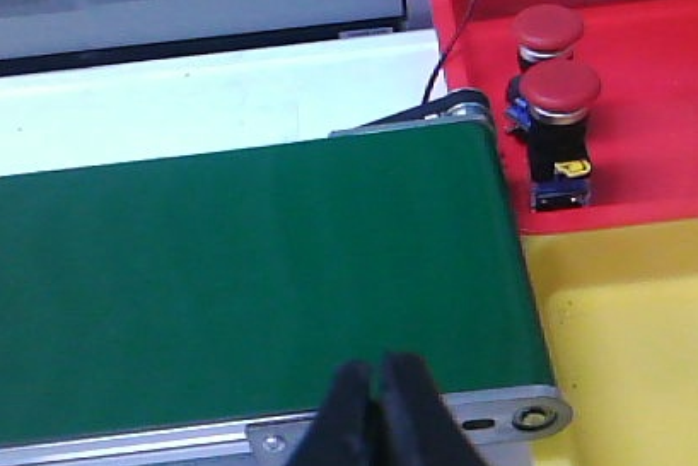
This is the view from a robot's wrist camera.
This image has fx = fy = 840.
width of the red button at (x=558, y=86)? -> 37 mm
